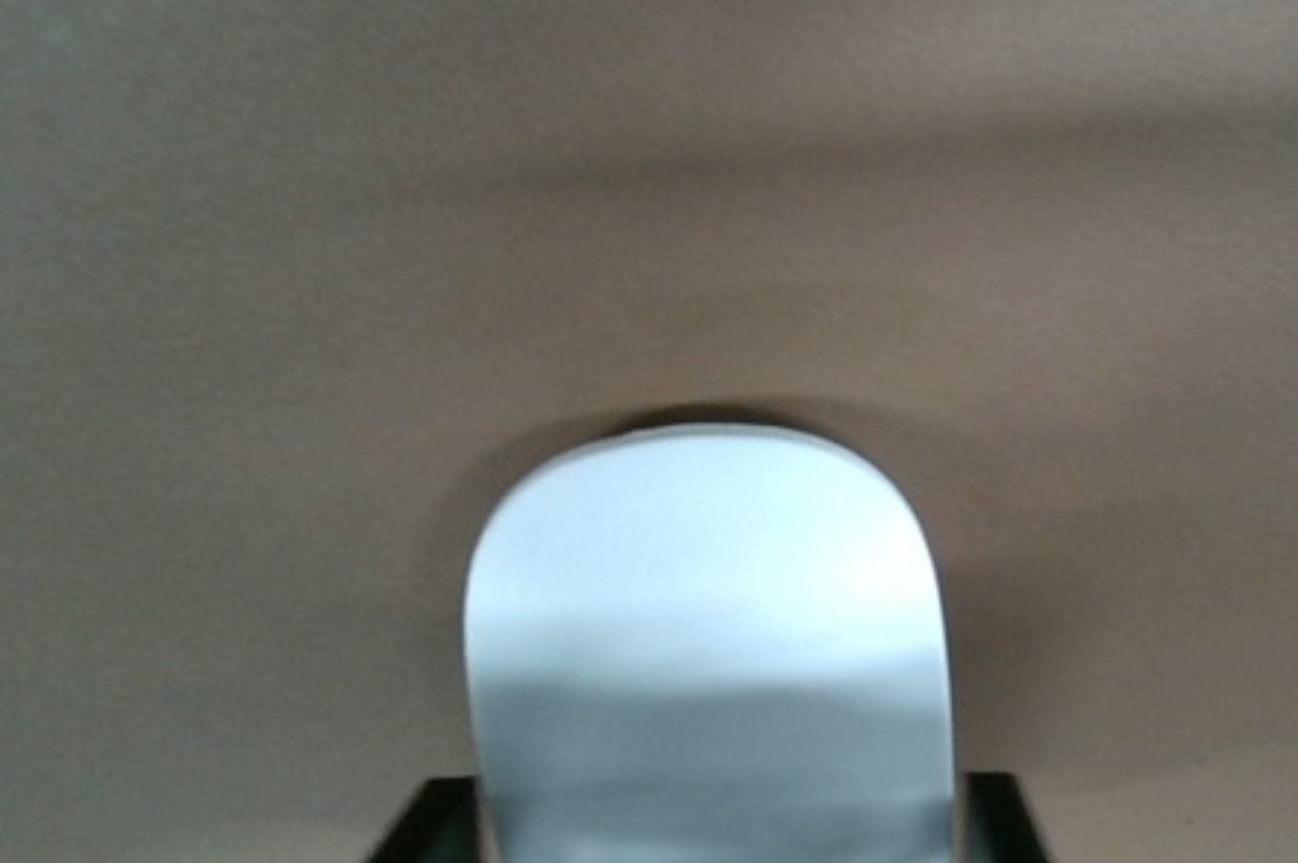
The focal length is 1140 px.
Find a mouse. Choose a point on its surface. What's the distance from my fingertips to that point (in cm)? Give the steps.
Where the fingertips would meet: pixel (724, 821), depth ≈ 16.4 cm
Mouse: pixel (706, 626), depth ≈ 14.0 cm
Ahead = object depth - fingertip depth = 14.0 - 16.4 = -2.4 cm
Right of the fingertips ≈ -0.1 cm
Down from the fingertips ≈ -3.3 cm
Distance = √(ahead² + right² + down²) = √((-2.4)² + (-0.1)² + (-3.3)²) = 4.1 cm
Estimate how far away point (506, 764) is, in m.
0.14
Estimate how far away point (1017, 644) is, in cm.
15.8
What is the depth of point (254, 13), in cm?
11.5
